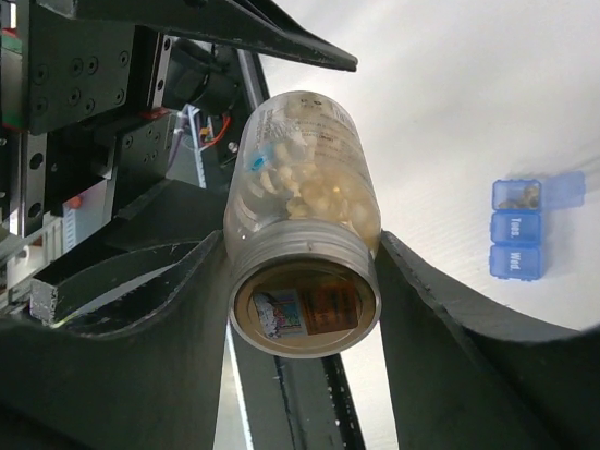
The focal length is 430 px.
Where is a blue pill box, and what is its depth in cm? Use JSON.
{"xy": [510, 262], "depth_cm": 35.2}
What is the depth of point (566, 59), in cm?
38.5
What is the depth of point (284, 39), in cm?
16.4
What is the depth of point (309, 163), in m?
0.135
